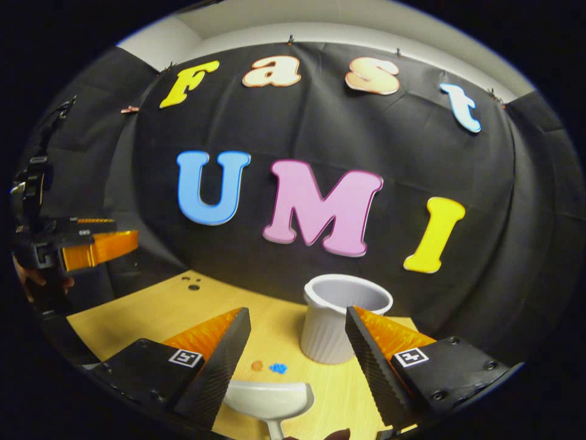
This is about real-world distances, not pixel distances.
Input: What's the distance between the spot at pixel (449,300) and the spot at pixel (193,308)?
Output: Around 985 mm
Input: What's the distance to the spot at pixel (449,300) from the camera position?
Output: Around 533 mm
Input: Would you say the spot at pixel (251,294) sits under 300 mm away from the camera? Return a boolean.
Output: False
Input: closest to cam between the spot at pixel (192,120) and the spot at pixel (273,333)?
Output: The spot at pixel (273,333)
